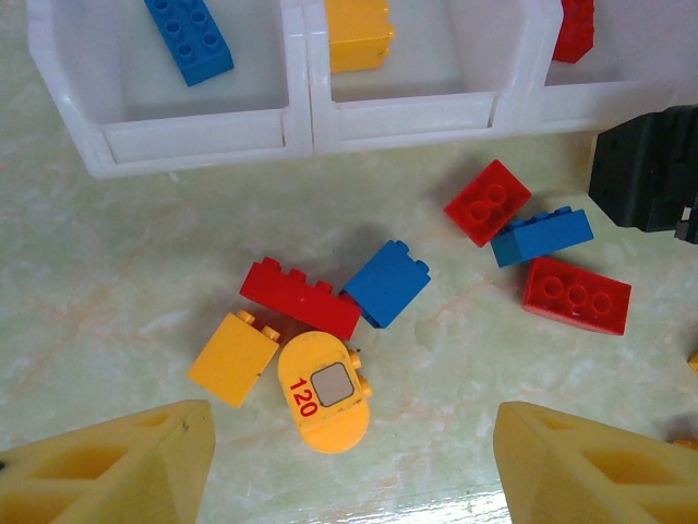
> Pushing the flat blue brick at (540, 235) from its right side in the image, would it travel toward the edge or the middle of the photo?
the middle
> Suppose the sorted blue brick at (189, 38) stays put and the flat blue brick at (540, 235) gets nudged away from it. Seen from the camera, does the flat blue brick at (540, 235) slide right or left?
right
> Facing the camera, which way do I nudge the long red brick at (300, 297) so it gets nearer the wide red brick at (576, 296), my right or left?
left
> If the robot turns its camera a little to the right, does the wide red brick at (576, 296) move toward the middle of the view?
yes
> If a divider is placed between the blue cube at (387, 284) and the small yellow brick at (233, 358), on which side of it in the image does the blue cube at (387, 284) end up, left or right?
right
> If you kept only the pixel columns with index below width / 2, would the square red brick at (488, 202) still be visible?
no
